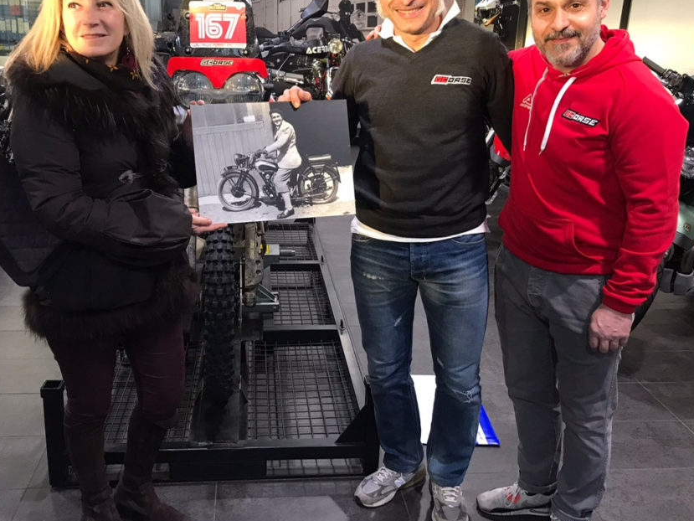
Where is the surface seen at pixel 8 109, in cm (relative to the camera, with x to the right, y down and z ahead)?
(-71, -31, 140)

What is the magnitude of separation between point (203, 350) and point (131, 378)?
31 centimetres

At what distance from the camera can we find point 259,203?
64.6 inches

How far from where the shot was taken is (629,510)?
207 centimetres

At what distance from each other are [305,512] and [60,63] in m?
1.37

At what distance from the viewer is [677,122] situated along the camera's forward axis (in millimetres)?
1375

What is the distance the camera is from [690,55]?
5631 millimetres

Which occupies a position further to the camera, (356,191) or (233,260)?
(233,260)

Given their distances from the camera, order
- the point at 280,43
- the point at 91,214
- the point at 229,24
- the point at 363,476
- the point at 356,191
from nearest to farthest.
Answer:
the point at 91,214 → the point at 356,191 → the point at 363,476 → the point at 229,24 → the point at 280,43

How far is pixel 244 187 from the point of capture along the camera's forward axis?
1.63 meters

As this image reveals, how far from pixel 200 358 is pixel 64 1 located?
168 cm

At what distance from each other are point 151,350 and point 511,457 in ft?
4.23

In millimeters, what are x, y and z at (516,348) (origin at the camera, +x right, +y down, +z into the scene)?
(425, 219, 1746)

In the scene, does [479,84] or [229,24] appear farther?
[229,24]

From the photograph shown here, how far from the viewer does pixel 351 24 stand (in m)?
8.36

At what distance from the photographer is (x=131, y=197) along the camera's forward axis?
145cm

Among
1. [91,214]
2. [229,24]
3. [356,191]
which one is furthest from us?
[229,24]

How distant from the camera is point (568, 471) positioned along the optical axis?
1.74 meters

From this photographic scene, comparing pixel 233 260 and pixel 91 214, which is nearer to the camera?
pixel 91 214

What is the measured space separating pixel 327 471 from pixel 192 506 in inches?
17.1

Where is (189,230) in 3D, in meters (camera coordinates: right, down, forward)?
(-0.35, -0.07, 1.52)

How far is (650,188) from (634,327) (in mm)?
1974

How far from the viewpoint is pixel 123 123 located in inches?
55.9
